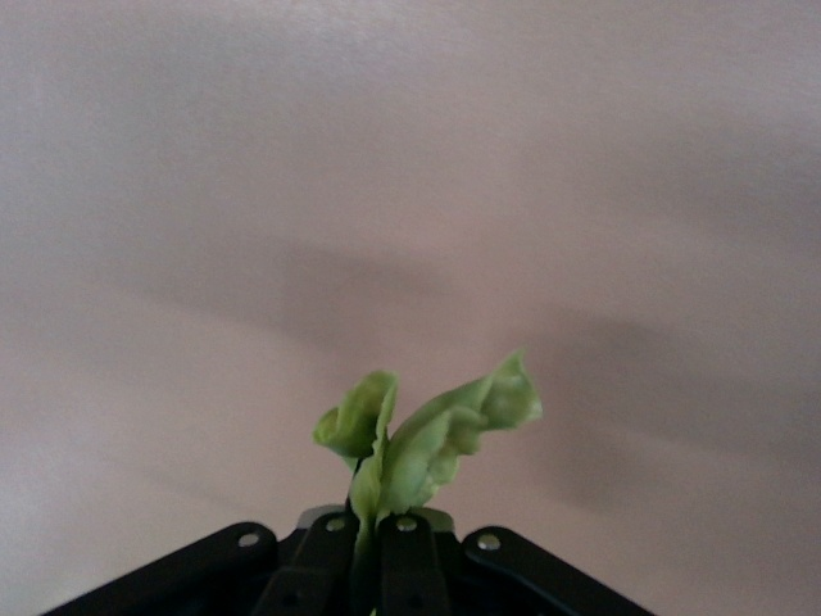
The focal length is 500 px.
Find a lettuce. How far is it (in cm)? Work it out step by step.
Location: (406, 467)
Endpoints: (344, 400), (441, 485)
Size in the image = sqrt((441 - 344)^2 + (485 - 400)^2) = 129 px
Real size: about 3.7 cm
Distance = focal length * real size / size in the image = 500 * 3.7 / 129 = 14.3 cm
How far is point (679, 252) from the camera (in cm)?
20.1
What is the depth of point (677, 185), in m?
0.192
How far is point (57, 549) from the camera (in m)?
0.434
